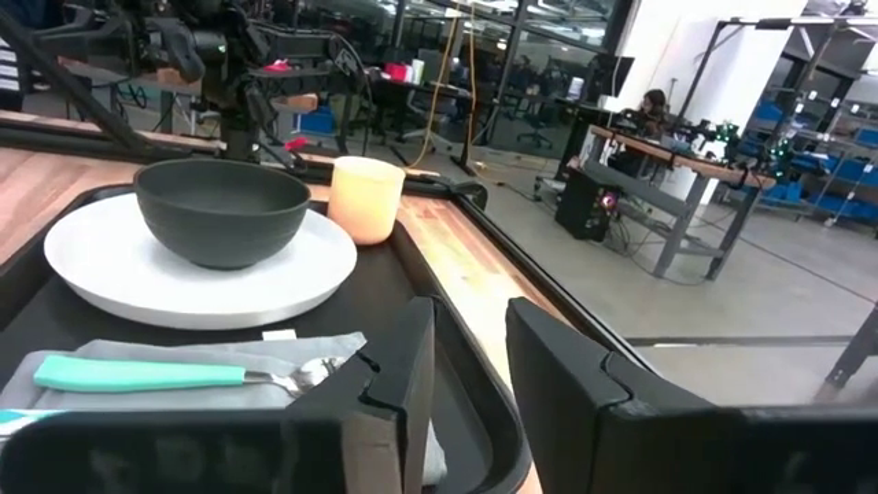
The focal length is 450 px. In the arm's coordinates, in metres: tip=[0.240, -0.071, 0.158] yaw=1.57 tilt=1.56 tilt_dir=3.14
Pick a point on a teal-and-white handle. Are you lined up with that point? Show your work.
Teal-and-white handle: at (74, 375)
Spot straight below the gripper: below the image
Offset right in the image ~ -0.199 m
Offset up in the image ~ 0.121 m
Image right, in the arm's axes = (cos(yaw), sin(yaw)) = (cos(1.57), sin(1.57)) = (0.001, 1.000)
Image up, in the arm's axes = (-sin(yaw), cos(yaw)) = (-1.000, 0.001)
Move = offset right * image right + offset up * image up = -0.199 * (0.001, 1.000) + 0.121 * (-1.000, 0.001) = (-0.121, -0.199) m
New position = tip + move = (0.240, -0.071) + (-0.121, -0.199) = (0.119, -0.270) m
Length of the move = sqrt((-0.121)**2 + (-0.199)**2) = 0.233 m
Lined up (within 0.02 m)? 0.233 >= 0.02, so no
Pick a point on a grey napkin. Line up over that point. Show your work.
Grey napkin: at (276, 357)
Spot straight below the gripper: below the image
Offset right in the image ~ -0.098 m
Offset up in the image ~ 0.176 m
Image right, in the arm's axes = (cos(yaw), sin(yaw)) = (cos(1.57), sin(1.57)) = (0.001, 1.000)
Image up, in the arm's axes = (-sin(yaw), cos(yaw)) = (-1.000, 0.001)
Move = offset right * image right + offset up * image up = -0.098 * (0.001, 1.000) + 0.176 * (-1.000, 0.001) = (-0.176, -0.098) m
New position = tip + move = (0.240, -0.071) + (-0.176, -0.098) = (0.064, -0.169) m
Length of the move = sqrt((-0.176)**2 + (-0.098)**2) = 0.201 m
Lined up to begin with (within 0.02 m)? 0.201 >= 0.02, so no
